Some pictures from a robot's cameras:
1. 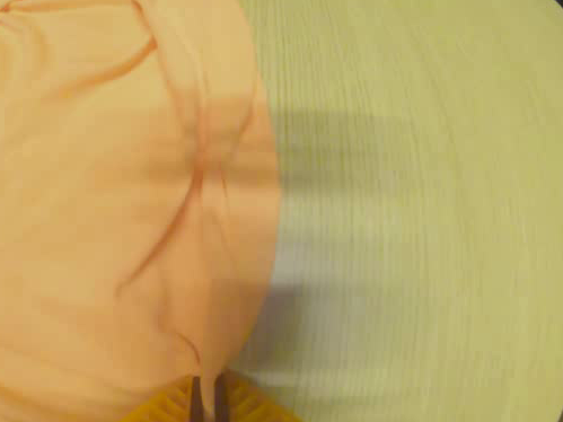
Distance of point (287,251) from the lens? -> 14.5 cm
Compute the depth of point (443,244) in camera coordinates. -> 15.6 cm
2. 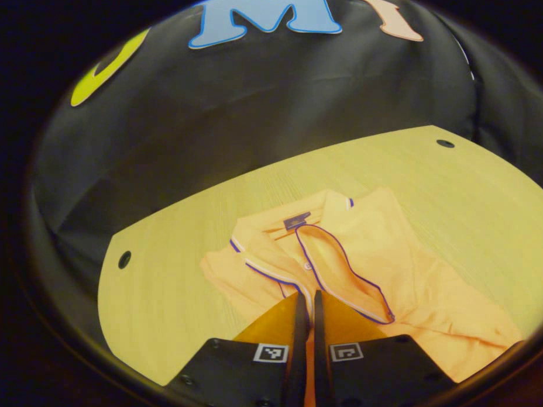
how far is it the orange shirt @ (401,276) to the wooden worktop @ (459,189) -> 23.6 cm
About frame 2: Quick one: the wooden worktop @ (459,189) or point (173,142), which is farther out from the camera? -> point (173,142)
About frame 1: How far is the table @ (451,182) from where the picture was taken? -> 16.8 cm
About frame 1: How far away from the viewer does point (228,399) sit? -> 11.2 cm
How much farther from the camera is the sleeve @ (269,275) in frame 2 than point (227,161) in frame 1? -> 3.6 cm
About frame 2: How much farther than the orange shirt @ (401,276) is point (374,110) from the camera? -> 24.7 cm
